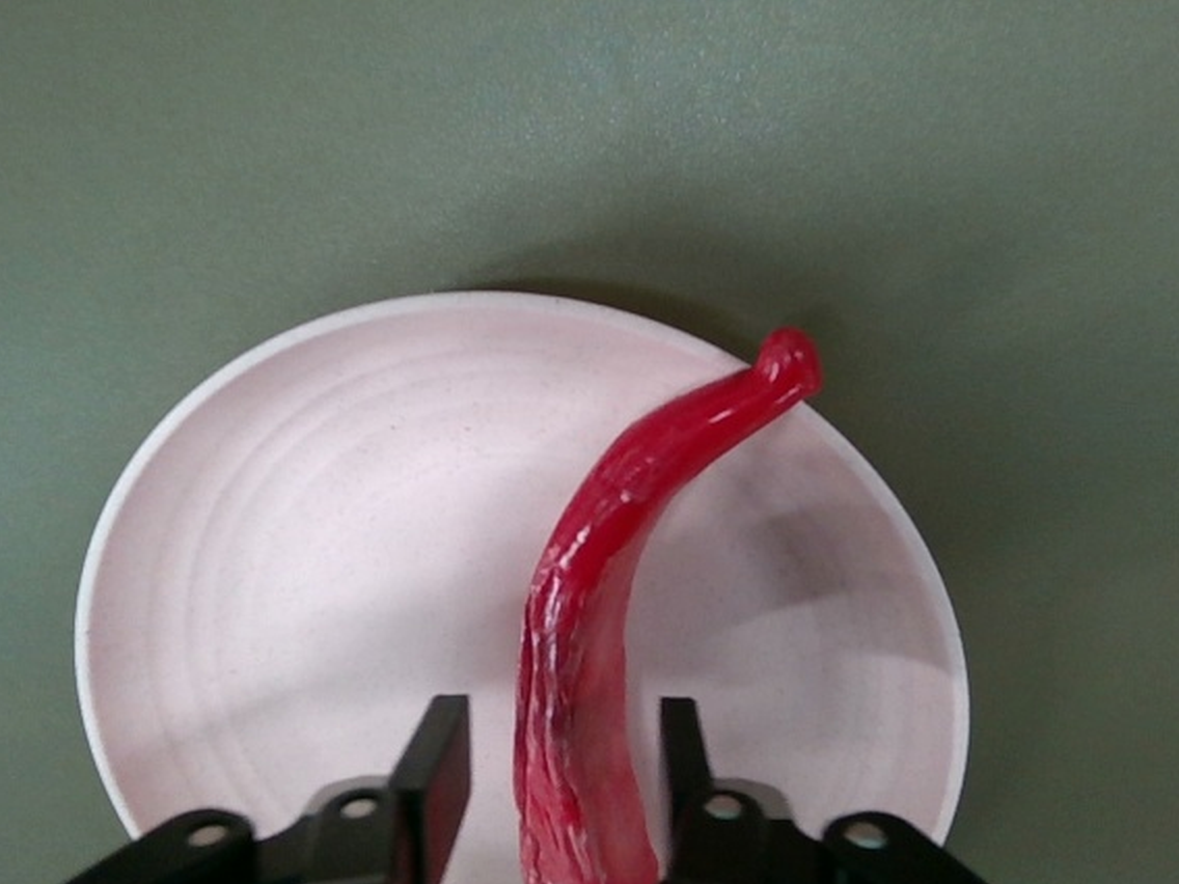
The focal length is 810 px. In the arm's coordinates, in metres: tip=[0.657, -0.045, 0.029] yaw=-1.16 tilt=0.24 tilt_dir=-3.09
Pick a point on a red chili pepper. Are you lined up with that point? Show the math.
Red chili pepper: pixel (590, 864)
Spot straight below the gripper: (562, 742)
Error right in the picture ≈ 0.006 m
Error up in the picture ≈ -0.027 m
Picture right, in the arm's axes = (cos(yaw), sin(yaw)) = (cos(-1.16), sin(-1.16)) = (0.399, -0.917)
Picture up, in the arm's axes = (-sin(yaw), cos(yaw)) = (0.917, 0.399)
Move = error right * picture right + error up * picture up = 0.006 * (0.399, -0.917) + (-0.027) * (0.917, 0.399) = (-0.022, -0.016) m
Target = tip + move = (0.657, -0.045) + (-0.022, -0.016) = (0.635, -0.061) m
Length of the move = sqrt((-0.022)^2 + (-0.016)^2) = 0.027 m
Lined up (within 0.02 m)? 0.027 >= 0.02, so no
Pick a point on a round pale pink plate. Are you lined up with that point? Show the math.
Round pale pink plate: pixel (318, 542)
Spot straight below the gripper: (562, 742)
Error right in the picture ≈ -0.060 m
Error up in the picture ≈ 0.030 m
Picture right, in the arm's axes = (cos(yaw), sin(yaw)) = (cos(-1.16), sin(-1.16)) = (0.399, -0.917)
Picture up, in the arm's axes = (-sin(yaw), cos(yaw)) = (0.917, 0.399)
Move = error right * picture right + error up * picture up = -0.060 * (0.399, -0.917) + 0.030 * (0.917, 0.399) = (0.004, 0.067) m
Target = tip + move = (0.657, -0.045) + (0.004, 0.067) = (0.661, 0.022) m
Length of the move = sqrt(0.004^2 + 0.067^2) = 0.067 m
Lined up (within 0.02 m)? 0.067 >= 0.02, so no
